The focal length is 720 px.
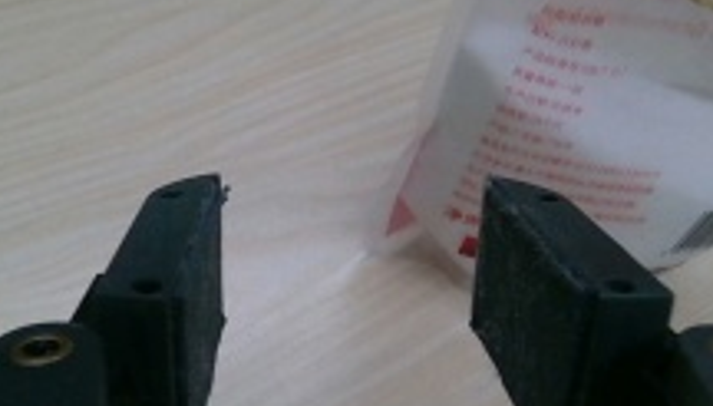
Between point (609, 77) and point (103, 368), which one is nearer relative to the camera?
point (103, 368)

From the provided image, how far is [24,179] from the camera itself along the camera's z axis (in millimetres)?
243

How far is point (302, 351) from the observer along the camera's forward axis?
22.4 cm

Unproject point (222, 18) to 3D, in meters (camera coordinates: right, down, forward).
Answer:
(-0.060, -0.082, 0.318)

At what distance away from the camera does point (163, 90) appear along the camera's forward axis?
0.283m

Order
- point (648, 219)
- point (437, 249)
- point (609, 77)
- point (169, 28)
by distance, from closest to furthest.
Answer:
point (609, 77)
point (648, 219)
point (437, 249)
point (169, 28)

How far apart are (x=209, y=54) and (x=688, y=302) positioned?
211mm

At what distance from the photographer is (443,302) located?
0.247 metres

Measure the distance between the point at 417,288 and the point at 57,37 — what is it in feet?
0.585

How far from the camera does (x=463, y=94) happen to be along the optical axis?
19.5 centimetres

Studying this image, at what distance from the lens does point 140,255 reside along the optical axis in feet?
0.280

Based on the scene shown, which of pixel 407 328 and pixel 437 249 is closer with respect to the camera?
pixel 407 328

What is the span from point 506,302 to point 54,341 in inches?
2.31

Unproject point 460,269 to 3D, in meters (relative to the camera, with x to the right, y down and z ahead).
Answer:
(0.036, 0.024, 0.257)

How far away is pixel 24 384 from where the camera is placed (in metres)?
0.067

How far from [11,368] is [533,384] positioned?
61mm

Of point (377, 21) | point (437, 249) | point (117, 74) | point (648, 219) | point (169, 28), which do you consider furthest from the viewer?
point (377, 21)

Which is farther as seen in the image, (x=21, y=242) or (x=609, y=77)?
(x=21, y=242)

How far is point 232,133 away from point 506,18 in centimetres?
12.8

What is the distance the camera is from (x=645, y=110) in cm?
19.3

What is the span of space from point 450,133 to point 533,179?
0.026m

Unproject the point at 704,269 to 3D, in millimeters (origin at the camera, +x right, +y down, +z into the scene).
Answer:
(132, 26, 281)

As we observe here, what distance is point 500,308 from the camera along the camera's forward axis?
10.2 centimetres
